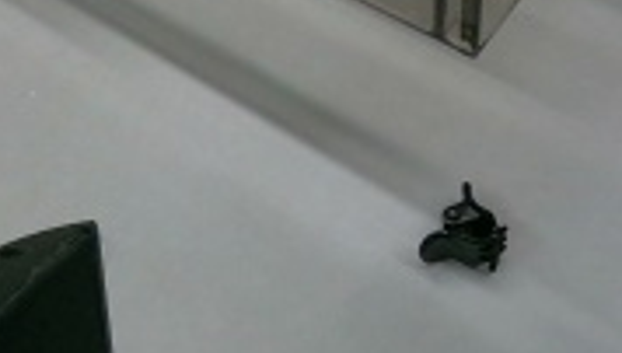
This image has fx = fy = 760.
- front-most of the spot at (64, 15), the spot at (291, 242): The spot at (291, 242).
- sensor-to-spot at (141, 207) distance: 15.1 cm.
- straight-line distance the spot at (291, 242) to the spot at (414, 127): 3.5 cm.
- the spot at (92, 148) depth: 16.0 cm.
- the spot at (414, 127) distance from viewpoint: 15.5 cm.
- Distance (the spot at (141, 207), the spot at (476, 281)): 6.6 cm.
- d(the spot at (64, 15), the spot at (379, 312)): 10.2 cm.
